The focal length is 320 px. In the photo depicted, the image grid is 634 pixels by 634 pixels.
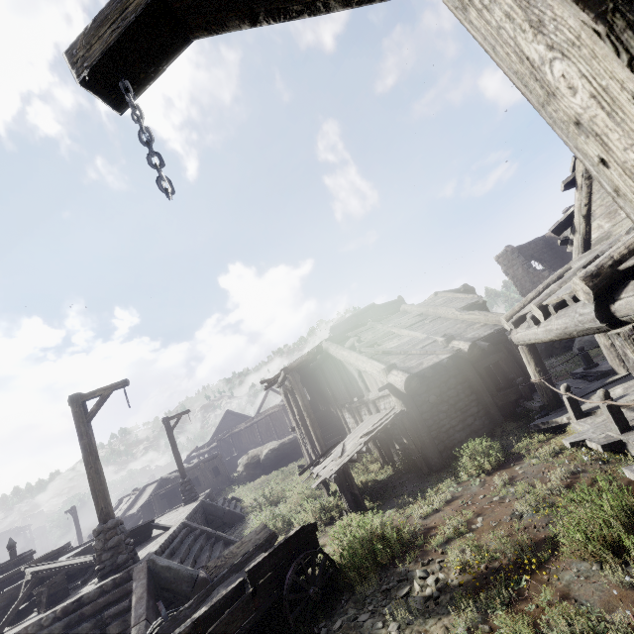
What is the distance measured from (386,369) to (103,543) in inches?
349

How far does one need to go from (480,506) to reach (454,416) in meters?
4.08

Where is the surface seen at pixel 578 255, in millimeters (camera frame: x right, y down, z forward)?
(7083, -1680, 8602)

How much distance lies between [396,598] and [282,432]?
3330 centimetres

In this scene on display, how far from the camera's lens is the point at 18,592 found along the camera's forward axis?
30.1ft

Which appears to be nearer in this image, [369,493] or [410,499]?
[410,499]

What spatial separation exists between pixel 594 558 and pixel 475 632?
1697 mm

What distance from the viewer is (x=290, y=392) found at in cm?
1655

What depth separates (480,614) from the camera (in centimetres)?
381

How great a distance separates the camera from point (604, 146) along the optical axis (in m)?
0.73

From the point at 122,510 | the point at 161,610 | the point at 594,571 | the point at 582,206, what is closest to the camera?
the point at 594,571

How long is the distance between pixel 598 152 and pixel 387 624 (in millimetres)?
5865

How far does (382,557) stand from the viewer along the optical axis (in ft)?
18.7

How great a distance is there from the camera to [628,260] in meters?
4.49

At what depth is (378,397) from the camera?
1145 centimetres

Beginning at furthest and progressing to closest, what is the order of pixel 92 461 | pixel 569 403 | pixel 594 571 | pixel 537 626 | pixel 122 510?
pixel 122 510
pixel 92 461
pixel 569 403
pixel 594 571
pixel 537 626

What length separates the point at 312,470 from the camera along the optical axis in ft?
36.6

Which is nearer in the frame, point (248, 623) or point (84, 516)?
point (248, 623)

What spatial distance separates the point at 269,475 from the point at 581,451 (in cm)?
2323

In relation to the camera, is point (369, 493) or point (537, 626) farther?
point (369, 493)

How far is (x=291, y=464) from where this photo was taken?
1000 inches

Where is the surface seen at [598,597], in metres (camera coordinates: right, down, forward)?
(2.96, 2.95, 3.33)

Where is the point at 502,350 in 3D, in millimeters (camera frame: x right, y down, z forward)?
(6702, 1197, 11438)
